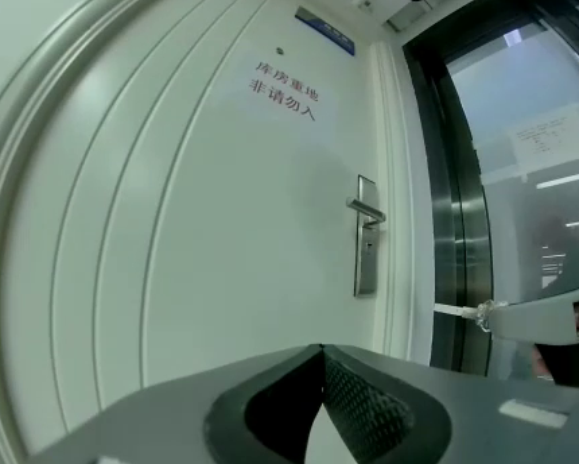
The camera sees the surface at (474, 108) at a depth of 0.64 m.
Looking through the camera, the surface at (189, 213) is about 0.33 m away.
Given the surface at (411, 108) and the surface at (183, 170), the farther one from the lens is the surface at (411, 108).
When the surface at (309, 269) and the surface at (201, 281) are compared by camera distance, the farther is the surface at (309, 269).
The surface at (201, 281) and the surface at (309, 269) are 0.21 m apart.
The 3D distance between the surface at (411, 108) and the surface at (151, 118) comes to 0.97 m.
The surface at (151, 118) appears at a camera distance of 0.32 m.
